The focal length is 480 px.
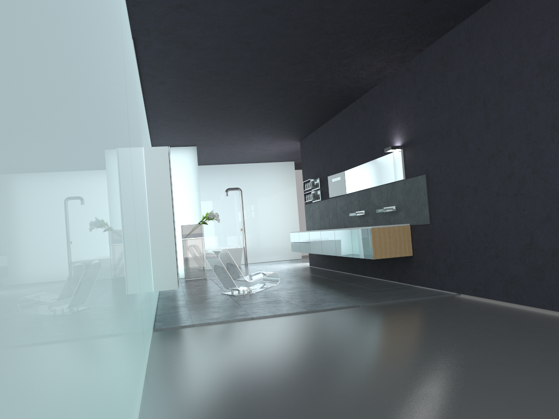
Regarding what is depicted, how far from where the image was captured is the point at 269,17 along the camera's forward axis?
602 cm

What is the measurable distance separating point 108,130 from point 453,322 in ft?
14.0

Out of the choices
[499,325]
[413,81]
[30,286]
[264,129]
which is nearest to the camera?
[30,286]

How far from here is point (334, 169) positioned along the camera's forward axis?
11905 mm

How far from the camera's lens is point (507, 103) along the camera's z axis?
231 inches

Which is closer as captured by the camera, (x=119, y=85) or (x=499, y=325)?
(x=119, y=85)

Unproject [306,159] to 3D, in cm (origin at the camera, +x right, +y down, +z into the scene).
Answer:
(79, -179, 1419)

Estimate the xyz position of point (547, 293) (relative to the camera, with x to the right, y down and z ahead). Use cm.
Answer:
(302, 83, 546)

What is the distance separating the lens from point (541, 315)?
5.33 m

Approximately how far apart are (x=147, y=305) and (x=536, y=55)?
16.7 feet

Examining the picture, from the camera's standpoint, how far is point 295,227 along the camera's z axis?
1857cm

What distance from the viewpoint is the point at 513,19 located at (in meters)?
5.66

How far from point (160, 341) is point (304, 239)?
279 inches

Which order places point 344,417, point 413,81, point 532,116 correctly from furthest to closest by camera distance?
point 413,81, point 532,116, point 344,417

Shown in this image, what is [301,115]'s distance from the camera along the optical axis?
37.2ft

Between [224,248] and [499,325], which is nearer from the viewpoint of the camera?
[499,325]

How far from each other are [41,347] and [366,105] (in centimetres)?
951

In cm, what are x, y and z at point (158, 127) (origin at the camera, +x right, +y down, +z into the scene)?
(-286, -218, 1144)

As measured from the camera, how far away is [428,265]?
7.93m

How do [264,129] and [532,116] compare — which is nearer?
[532,116]

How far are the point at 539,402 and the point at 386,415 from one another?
0.92m

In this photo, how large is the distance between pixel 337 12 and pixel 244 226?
467 inches

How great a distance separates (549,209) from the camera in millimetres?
5332
